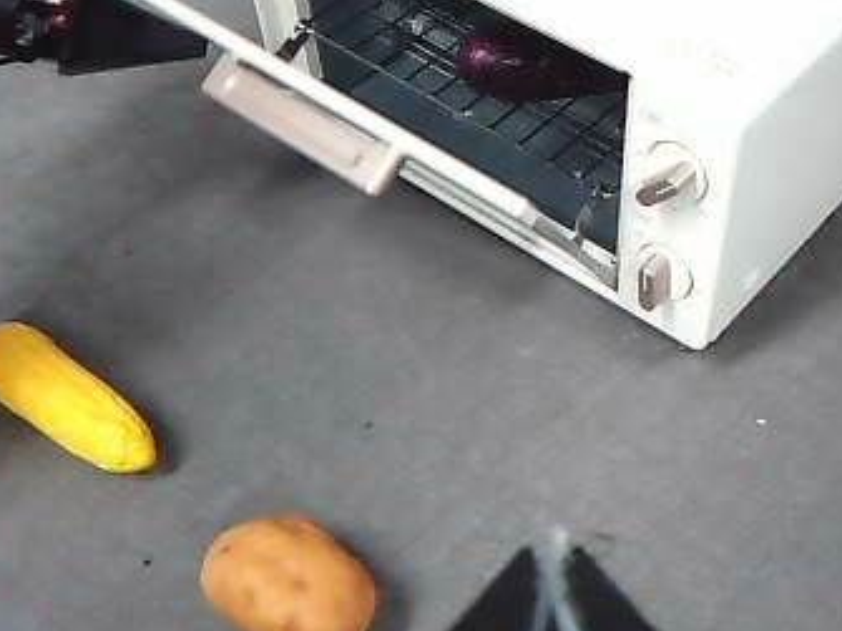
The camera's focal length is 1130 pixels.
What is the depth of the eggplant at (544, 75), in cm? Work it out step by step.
Actual size ≈ 8.6 cm
Edges: (462, 43), (590, 94)
Size in the image = √((590 − 462)² + (94 − 43)²) = 138 px
Depth = focal length × actual size / size in the image = 1130 × 8.6 / 138 = 70.4 cm
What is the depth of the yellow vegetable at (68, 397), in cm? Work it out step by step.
Actual size ≈ 4.1 cm
Edges: (43, 430), (90, 371)
Size in the image = √((90 − 43)² + (430 − 371)²) = 75 px
Depth = focal length × actual size / size in the image = 1130 × 4.1 / 75 = 61.8 cm
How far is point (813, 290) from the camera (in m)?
0.737
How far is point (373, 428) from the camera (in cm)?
66.5
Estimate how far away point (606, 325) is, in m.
0.715
